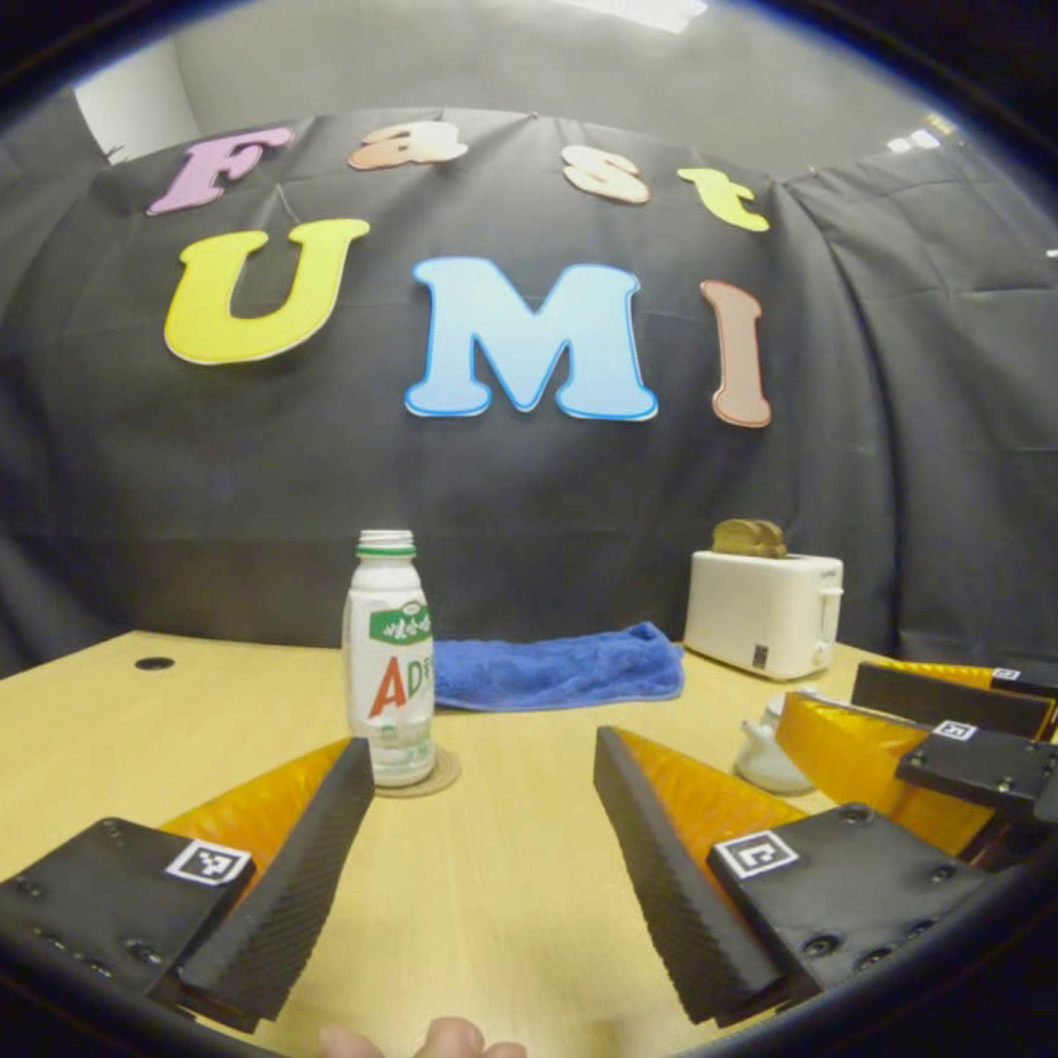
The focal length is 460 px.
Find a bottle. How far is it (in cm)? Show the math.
Position in the image: (387, 641)
Edges: (345, 659), (433, 656)
Span in the image = √((433 - 345)² + (659 - 656)²) = 88 px
Actual span ≈ 5.6 cm
Depth = focal length · actual span / span in the image = 460 · 5.6 / 88 = 29.3 cm
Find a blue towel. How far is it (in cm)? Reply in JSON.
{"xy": [616, 666], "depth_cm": 47.7}
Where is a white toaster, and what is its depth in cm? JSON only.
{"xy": [766, 600], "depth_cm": 45.2}
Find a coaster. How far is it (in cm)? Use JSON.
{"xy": [445, 773], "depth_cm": 30.8}
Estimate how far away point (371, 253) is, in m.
0.594
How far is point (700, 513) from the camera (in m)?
0.625
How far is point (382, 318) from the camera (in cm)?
59.5
